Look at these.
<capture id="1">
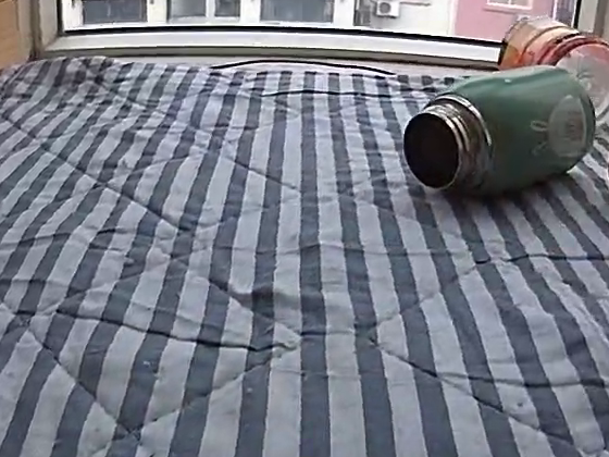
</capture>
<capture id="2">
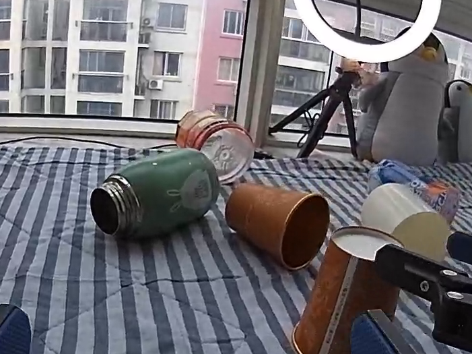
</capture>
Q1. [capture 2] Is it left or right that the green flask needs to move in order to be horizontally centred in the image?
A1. right

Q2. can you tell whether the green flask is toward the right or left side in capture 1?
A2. right

